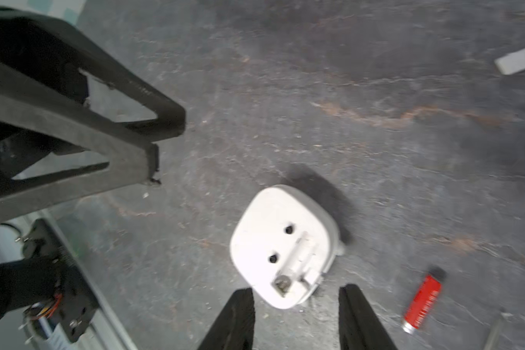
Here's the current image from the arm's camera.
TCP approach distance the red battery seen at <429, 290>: 8.6 centimeters.
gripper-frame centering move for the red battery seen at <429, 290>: 10.9 centimeters right and 9.9 centimeters down.
